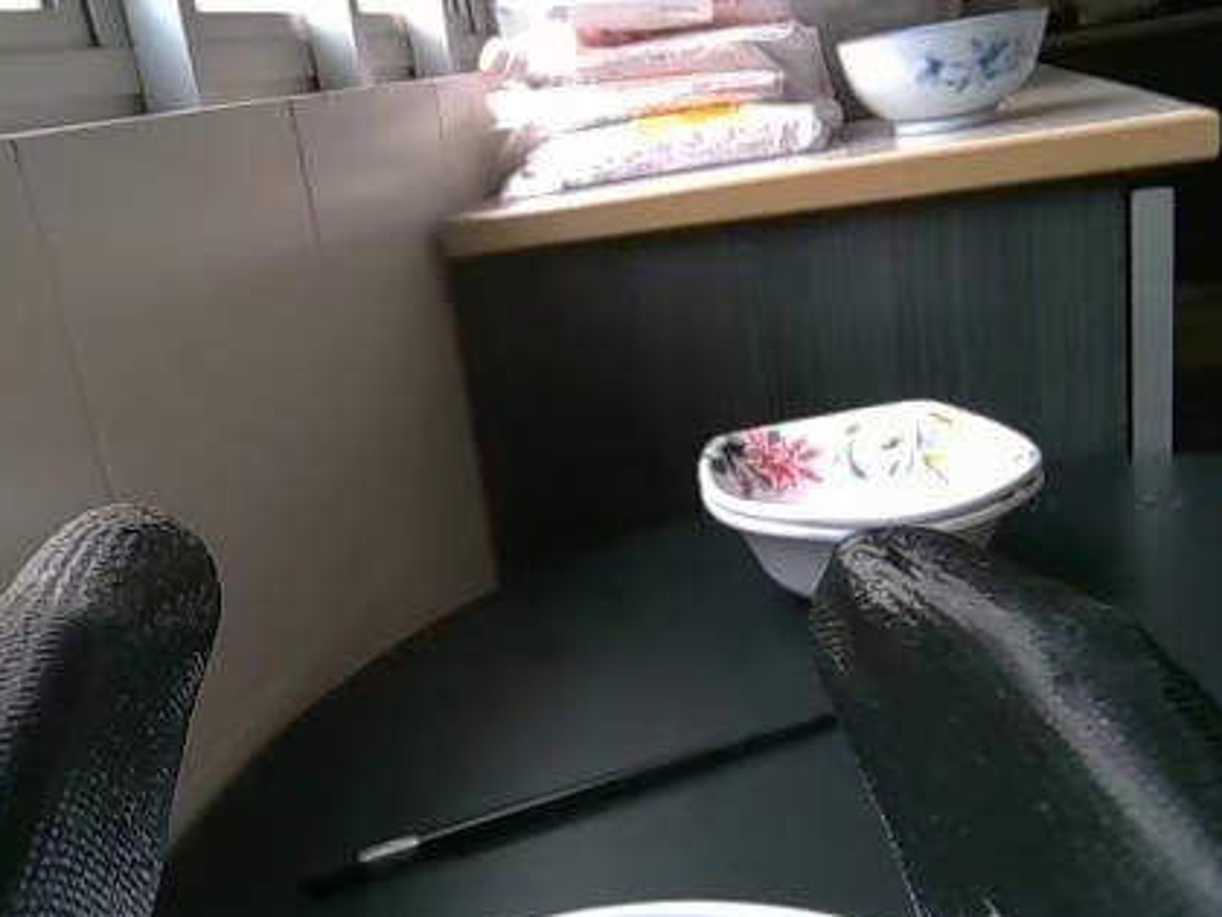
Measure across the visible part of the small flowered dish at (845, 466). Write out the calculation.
Actual size ≈ 13.8 cm
Edges: (699, 477), (1035, 454)
Size in the image = √((1035 - 699)² + (477 - 454)²) = 337 px
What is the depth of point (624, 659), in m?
0.50
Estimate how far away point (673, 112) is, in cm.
77.1
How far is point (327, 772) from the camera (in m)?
0.46
